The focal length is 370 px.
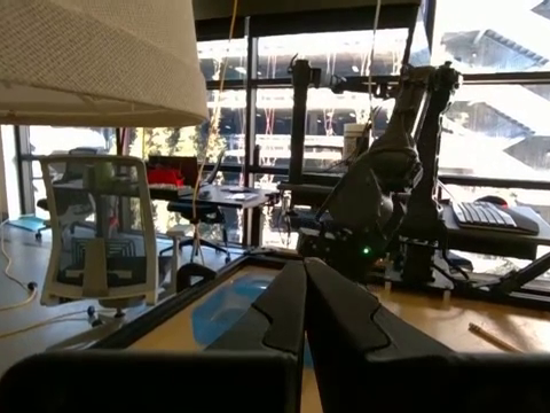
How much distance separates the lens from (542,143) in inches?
115.95

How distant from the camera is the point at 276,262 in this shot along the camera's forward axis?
83.2 cm

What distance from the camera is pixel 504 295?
685 millimetres

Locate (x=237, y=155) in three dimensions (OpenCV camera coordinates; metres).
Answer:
(-0.364, -0.493, 3.602)

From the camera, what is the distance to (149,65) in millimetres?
85

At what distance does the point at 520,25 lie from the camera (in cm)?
288.7

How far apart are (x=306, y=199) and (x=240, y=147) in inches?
99.25

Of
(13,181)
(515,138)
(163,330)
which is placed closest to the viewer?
(163,330)

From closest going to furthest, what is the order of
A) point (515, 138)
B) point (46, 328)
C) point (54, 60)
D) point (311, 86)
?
point (54, 60) < point (311, 86) < point (46, 328) < point (515, 138)

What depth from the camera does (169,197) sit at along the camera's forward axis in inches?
86.82

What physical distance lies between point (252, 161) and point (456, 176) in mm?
1809

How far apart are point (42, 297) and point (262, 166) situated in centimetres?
226.5

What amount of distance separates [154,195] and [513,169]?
109.93 inches

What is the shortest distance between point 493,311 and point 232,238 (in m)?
2.892

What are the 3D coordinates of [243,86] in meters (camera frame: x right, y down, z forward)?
(-0.303, -1.139, 3.535)

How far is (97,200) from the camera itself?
1787 mm

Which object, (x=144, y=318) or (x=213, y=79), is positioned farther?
(x=213, y=79)

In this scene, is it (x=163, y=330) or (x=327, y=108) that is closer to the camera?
(x=163, y=330)

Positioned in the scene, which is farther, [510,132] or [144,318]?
[510,132]

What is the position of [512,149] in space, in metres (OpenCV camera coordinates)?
(1.922, -0.458, 3.010)

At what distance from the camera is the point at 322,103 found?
3.227 metres

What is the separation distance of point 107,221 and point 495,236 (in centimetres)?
159.7

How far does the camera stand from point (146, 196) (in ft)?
5.801
